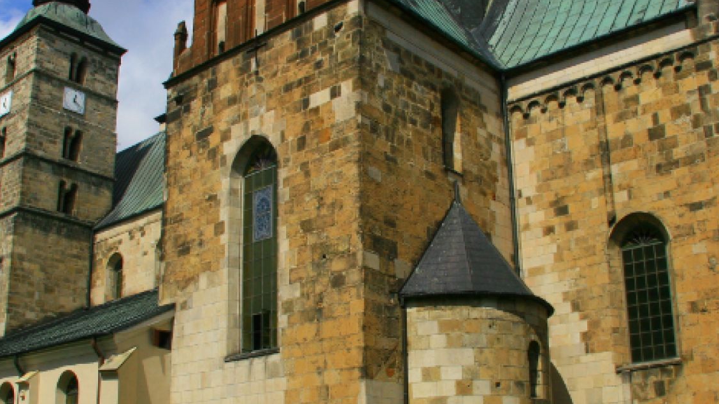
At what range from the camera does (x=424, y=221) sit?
60.5 ft

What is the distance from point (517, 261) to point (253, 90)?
7194 millimetres

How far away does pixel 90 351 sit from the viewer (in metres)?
19.8

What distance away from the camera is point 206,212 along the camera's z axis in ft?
66.3

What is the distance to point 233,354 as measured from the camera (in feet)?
61.1

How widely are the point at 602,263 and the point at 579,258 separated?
0.57 m

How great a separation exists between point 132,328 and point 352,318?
18.3 ft

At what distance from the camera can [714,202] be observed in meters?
18.2

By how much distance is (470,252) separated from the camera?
17.6 m

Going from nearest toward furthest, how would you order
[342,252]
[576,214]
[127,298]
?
[342,252] → [576,214] → [127,298]

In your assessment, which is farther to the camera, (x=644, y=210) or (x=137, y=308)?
(x=137, y=308)

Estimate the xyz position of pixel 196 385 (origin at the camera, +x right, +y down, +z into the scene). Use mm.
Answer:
(-3445, 3891, 18967)

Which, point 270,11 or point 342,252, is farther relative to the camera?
point 270,11

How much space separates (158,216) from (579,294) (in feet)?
57.6

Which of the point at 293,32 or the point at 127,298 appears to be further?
the point at 127,298

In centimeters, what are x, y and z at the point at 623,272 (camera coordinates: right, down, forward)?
(569, 153, 1923)

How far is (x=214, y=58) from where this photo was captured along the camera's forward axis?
20.9 meters

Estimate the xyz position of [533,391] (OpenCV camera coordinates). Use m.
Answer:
(3.23, 3.53, 16.57)

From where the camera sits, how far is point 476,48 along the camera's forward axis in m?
22.9

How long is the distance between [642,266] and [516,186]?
12.0 ft

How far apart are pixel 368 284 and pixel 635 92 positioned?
26.2ft

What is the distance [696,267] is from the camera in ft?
59.3

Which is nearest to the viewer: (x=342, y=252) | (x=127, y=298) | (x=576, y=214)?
(x=342, y=252)
